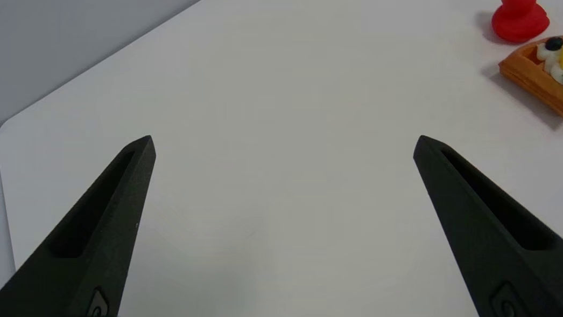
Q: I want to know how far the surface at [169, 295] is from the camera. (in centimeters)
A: The surface at [169, 295] is at a depth of 35.2 cm.
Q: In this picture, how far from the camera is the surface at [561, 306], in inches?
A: Seen from the camera, the surface at [561, 306] lies at a depth of 2.5 in.
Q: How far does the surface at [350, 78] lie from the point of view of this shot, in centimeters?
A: From the viewpoint of this photo, the surface at [350, 78] is 40.4 cm away.
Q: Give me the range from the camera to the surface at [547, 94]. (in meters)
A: The surface at [547, 94] has a depth from the camera of 0.330 m.
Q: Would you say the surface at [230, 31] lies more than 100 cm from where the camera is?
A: no
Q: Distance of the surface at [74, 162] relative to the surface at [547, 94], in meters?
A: The actual distance between the surface at [547, 94] and the surface at [74, 162] is close to 0.532 m.
